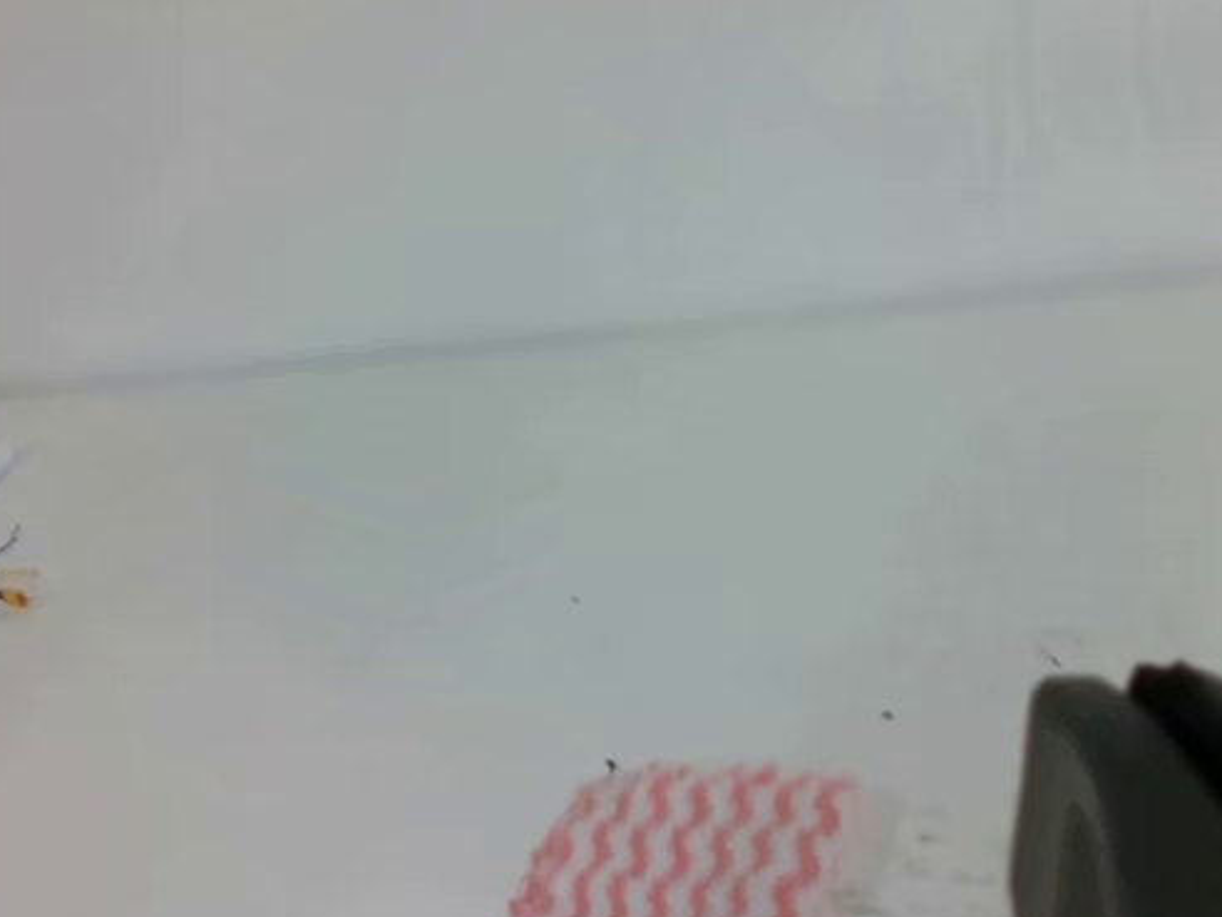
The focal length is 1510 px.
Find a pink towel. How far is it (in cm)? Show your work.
Position in the image: (666, 908)
Endpoints: (515, 898), (825, 898)
Apparent span = 825 - 515 = 310 px
Physical span ≈ 9.5 cm
Distance = focal length × physical span / apparent span = 1510 × 9.5 / 310 = 46.3 cm
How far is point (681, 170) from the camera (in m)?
0.763
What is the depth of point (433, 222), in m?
0.829
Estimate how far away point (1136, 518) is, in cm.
53.9
